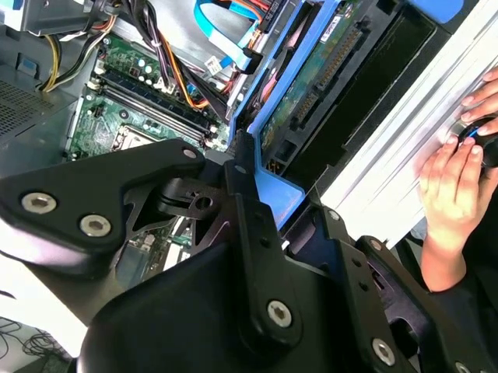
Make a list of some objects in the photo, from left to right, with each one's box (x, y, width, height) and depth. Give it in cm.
green motherboard: [66, 35, 163, 246], 36.9 cm
blue flat cable: [194, 0, 63, 71], 18.1 cm
blue flat cable: [229, 0, 111, 229], 12.8 cm

